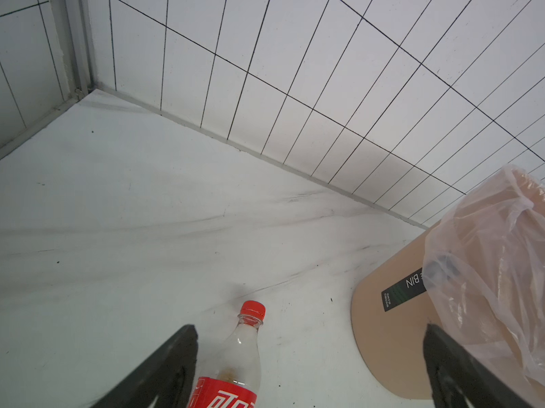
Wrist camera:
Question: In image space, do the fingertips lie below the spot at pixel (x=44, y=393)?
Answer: no

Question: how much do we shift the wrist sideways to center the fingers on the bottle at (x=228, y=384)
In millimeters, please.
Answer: 68mm left

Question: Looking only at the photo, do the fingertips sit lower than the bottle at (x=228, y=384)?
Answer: no

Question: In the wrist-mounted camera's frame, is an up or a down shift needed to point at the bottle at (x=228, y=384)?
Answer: down

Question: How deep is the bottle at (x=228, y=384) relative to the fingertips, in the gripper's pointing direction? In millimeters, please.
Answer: 57mm

